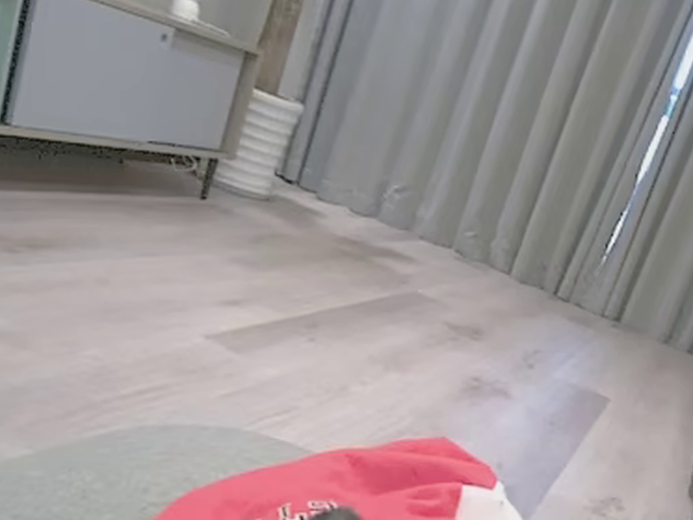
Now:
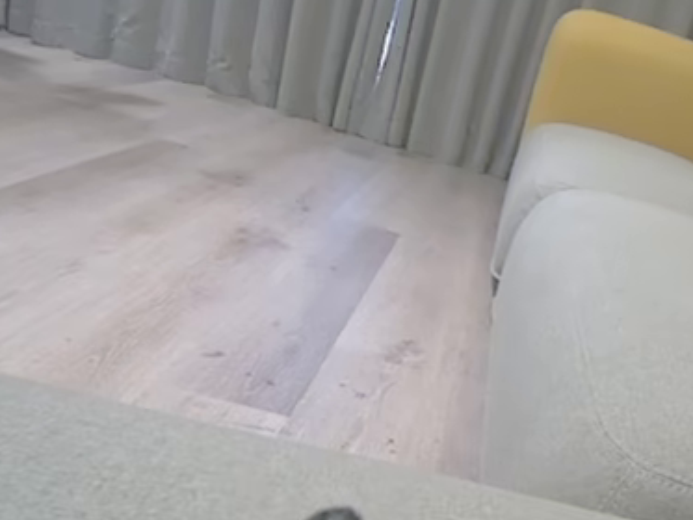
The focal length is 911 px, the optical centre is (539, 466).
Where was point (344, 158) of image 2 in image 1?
[566, 325]
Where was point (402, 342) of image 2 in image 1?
[607, 499]
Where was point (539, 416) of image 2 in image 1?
out of view
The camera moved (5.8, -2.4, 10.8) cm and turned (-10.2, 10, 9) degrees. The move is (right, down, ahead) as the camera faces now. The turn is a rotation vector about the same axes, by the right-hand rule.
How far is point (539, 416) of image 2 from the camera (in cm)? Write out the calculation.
Match in image 1: out of view, so can't triangulate
Depth ≈ 75.1 cm
